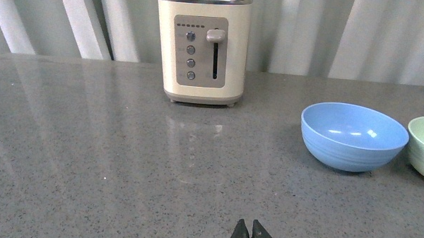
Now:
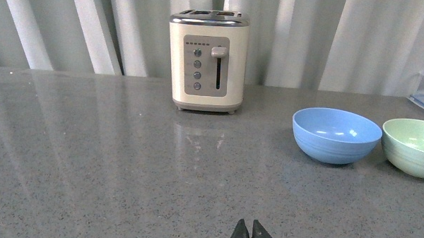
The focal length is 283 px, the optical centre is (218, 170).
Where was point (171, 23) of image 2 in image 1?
[160, 1]
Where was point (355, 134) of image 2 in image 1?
[374, 135]
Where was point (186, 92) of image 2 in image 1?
[178, 82]
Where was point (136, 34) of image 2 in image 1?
[125, 14]
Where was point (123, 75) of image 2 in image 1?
[112, 60]
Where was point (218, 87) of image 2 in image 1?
[214, 77]
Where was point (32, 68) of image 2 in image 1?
[13, 52]
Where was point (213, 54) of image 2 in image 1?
[208, 37]
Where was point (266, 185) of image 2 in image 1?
[269, 199]
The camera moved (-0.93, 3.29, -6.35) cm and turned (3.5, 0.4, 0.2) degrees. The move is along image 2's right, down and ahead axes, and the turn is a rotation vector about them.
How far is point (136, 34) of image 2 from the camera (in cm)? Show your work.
Match in image 1: (125, 14)
Lens distortion: small
Corrected for the turn = (125, 14) rotated by (-3.5, -0.4, -0.2) degrees = (125, 36)
Shift in x = 125 - 136 = -11 px
Pixels from centre = 125 - 218 = -93 px
Depth = (focal length * move right - pixels from centre * move ahead) / shift = (283 * (-0.93) - (-93) * (-6.35)) / (-11) = (-263.19 - 590.55) / (-11) = -853.74 / (-11) = 77.6 cm
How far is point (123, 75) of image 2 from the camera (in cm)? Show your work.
Match in image 1: (112, 60)
Lens distortion: small
Corrected for the turn = (112, 60) rotated by (-3.5, -0.4, -0.2) degrees = (112, 80)
Shift in x = 112 - 123 = -11 px
Pixels from centre = 112 - 218 = -106 px
Depth = (focal length * move right - pixels from centre * move ahead) / shift = (283 * (-0.93) - (-106) * (-6.35)) / (-11) = (-263.19 - 673.1) / (-11) = -936.29 / (-11) = 85.1 cm
